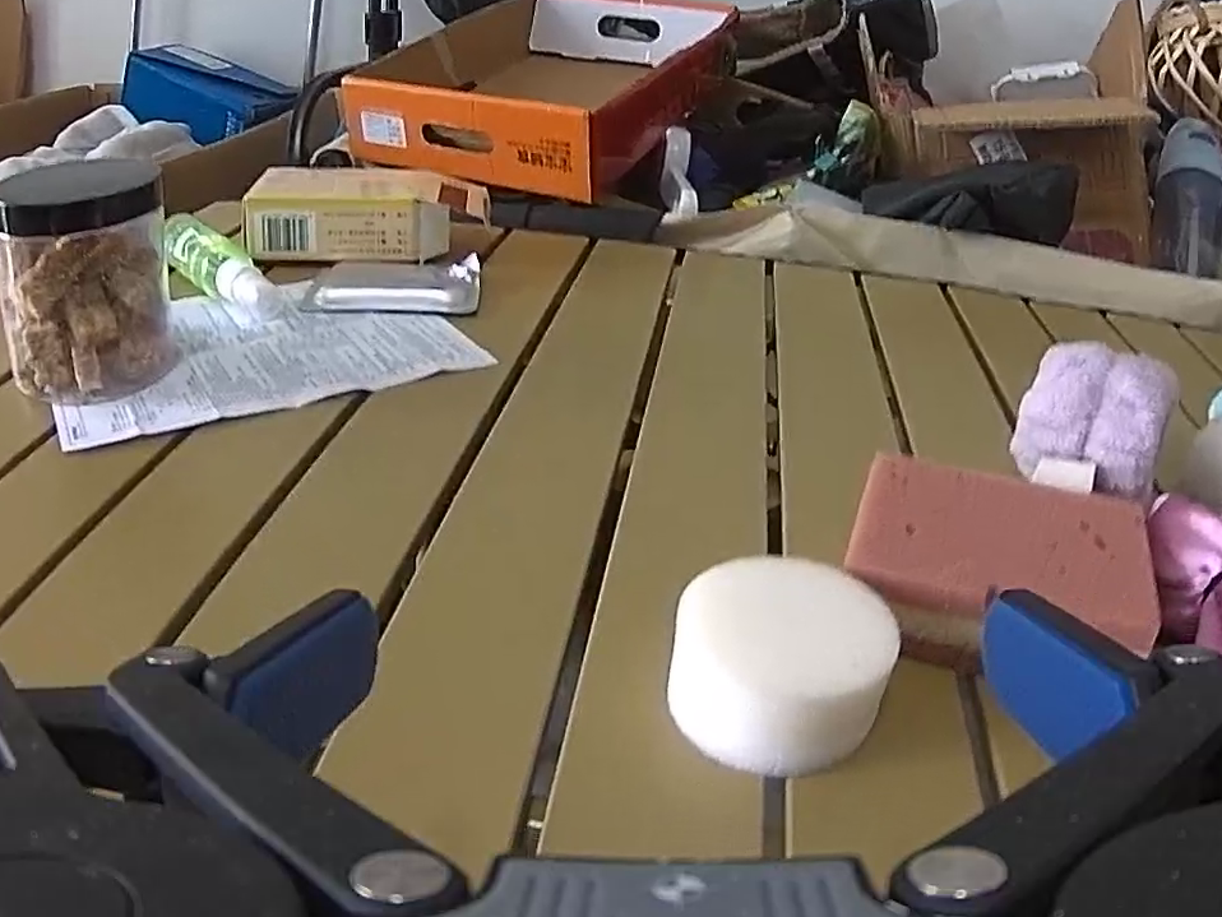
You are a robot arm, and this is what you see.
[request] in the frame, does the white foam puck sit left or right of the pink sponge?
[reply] Left
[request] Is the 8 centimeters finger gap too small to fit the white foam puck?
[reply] No
